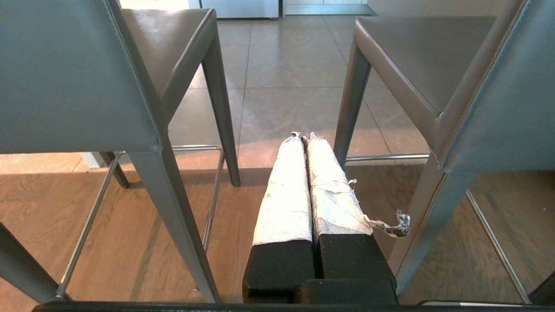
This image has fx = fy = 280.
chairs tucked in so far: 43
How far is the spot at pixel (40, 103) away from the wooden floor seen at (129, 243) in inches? 25.6 in
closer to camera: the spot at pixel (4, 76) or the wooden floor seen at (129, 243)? the spot at pixel (4, 76)
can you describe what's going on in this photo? a gripper with black and white fingers is pointing into the gap between two grey chairs or stools. the floor below is wood up close and grey tile further back. nothing seems to be held in the gripper.
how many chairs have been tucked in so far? 43 chairs have been tucked in so far.
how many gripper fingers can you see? there are two gripper fingers, side by side.
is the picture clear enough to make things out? yes, it's clear enough to make out the main things, though it's a bit soft.
